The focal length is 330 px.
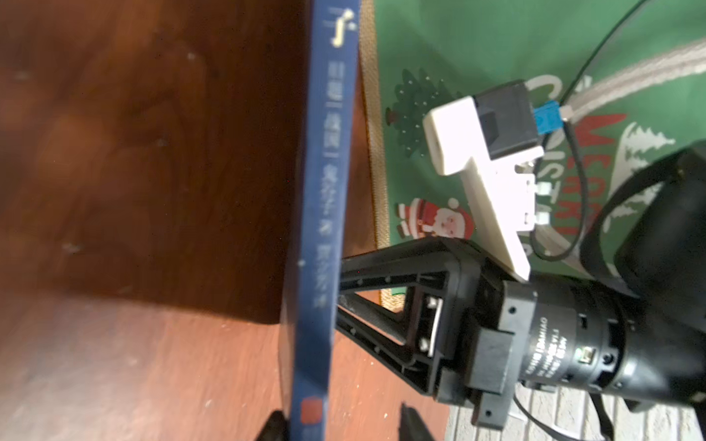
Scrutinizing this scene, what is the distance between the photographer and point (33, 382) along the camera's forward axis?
91 millimetres

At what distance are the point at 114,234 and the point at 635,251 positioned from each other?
8.57 inches

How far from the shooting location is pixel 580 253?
19.0cm

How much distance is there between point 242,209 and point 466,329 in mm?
116

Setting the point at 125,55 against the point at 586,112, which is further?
the point at 586,112

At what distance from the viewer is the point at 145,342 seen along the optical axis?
118mm

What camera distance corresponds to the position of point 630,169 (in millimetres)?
187

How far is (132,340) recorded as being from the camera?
114 mm

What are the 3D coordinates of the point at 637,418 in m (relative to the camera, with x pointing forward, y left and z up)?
(0.580, -0.496, -0.323)

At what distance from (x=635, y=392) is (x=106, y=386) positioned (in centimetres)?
23.4

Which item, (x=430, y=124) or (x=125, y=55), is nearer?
(x=125, y=55)

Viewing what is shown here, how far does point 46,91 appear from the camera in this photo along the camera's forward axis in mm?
87

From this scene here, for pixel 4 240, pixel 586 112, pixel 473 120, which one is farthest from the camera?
pixel 586 112

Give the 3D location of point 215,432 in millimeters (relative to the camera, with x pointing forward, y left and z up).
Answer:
(150, 63, -91)

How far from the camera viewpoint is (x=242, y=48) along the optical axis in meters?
0.139

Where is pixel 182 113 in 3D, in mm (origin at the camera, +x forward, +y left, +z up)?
(120, 62, 36)

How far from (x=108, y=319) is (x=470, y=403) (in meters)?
0.159

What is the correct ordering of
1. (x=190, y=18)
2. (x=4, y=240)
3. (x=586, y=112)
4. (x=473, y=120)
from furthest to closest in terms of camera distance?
(x=586, y=112), (x=473, y=120), (x=190, y=18), (x=4, y=240)

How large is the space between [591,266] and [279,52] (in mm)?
196

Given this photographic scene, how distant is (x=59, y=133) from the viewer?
90 mm

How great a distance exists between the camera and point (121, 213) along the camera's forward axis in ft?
0.348

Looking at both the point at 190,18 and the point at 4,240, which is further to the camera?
the point at 190,18

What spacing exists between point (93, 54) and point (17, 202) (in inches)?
1.71
